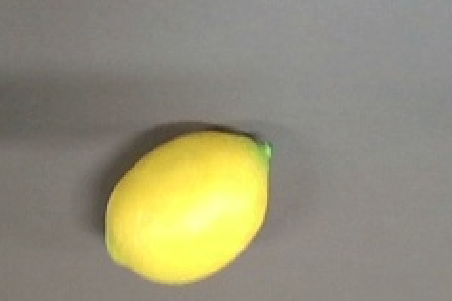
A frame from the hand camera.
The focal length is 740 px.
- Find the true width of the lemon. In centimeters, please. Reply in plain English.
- Measured across, the lemon comes to 7.3 cm.
